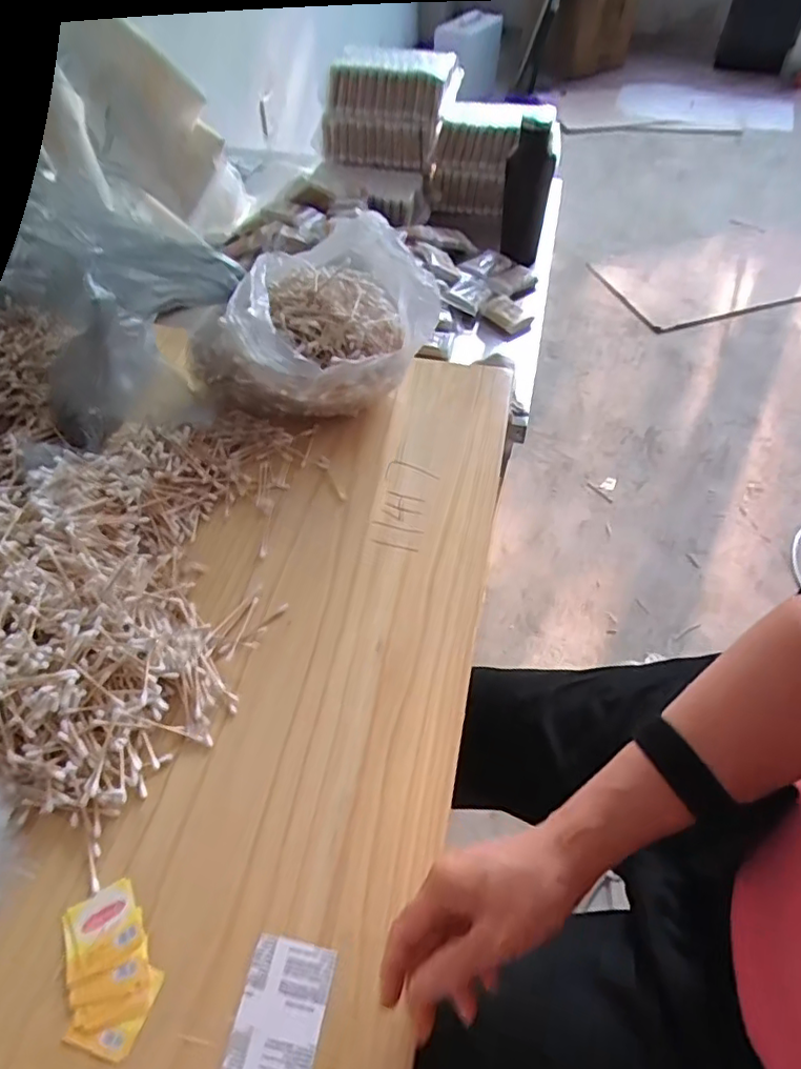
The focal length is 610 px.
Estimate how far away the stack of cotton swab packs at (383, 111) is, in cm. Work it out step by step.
Endpoints: (325, 98), (455, 98)
True size ≈ 23.9 cm
Apparent size = 455 - 325 = 130 px
Distance from the camera = focal length × true size / apparent size = 610 × 23.9 / 130 = 112.1 cm
